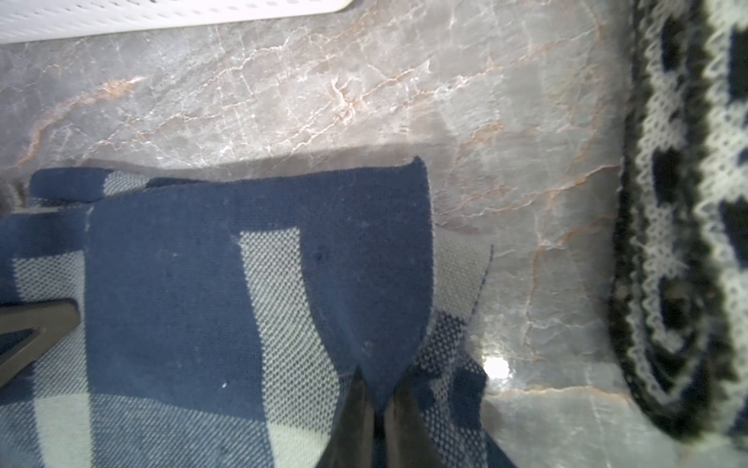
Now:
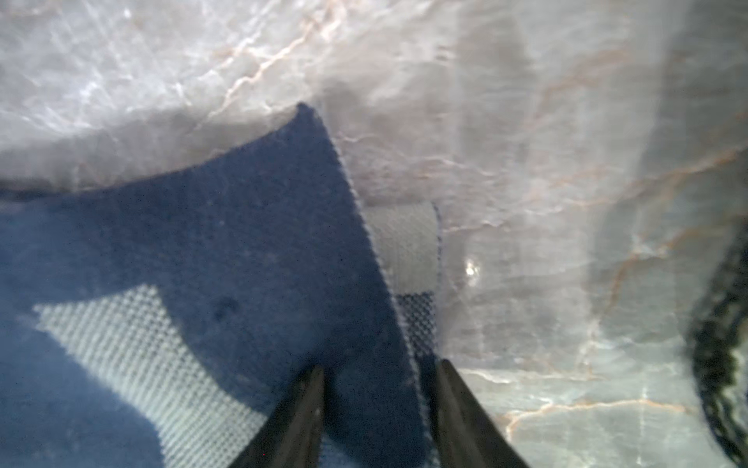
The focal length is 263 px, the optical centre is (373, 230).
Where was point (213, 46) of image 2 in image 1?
[289, 128]
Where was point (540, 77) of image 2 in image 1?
[456, 138]
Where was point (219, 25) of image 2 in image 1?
[294, 119]
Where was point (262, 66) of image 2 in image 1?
[312, 137]
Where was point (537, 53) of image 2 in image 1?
[453, 127]
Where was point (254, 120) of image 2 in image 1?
[303, 163]
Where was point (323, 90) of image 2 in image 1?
[341, 147]
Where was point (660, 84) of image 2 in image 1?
[525, 140]
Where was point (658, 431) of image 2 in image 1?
[616, 428]
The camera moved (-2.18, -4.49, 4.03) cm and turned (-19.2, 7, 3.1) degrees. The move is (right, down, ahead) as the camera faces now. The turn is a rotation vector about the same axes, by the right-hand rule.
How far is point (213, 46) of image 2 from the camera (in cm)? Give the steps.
In image 1: (289, 128)
Lens distortion: small, but non-square pixels can throw off triangulation
Estimated depth ≈ 7.1 cm
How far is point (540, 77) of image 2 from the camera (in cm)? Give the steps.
In image 1: (456, 138)
Lens distortion: small, but non-square pixels can throw off triangulation
Estimated depth ≈ 6.9 cm
